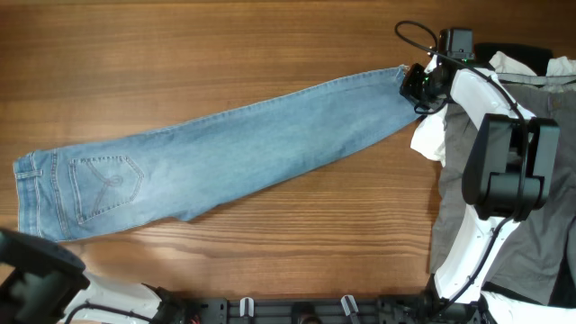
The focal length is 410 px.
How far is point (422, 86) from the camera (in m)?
0.856
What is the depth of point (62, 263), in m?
0.462
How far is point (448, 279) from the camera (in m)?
0.661
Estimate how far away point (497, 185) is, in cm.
53.3
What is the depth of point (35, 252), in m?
0.435
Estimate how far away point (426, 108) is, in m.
0.911
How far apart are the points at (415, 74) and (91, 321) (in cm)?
74.7
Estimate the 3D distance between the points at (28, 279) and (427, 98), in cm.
75.7
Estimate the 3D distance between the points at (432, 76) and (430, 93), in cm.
3.4
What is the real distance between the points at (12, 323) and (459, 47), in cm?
79.5
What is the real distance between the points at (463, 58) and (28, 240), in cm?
74.1
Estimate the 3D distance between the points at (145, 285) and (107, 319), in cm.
12.8
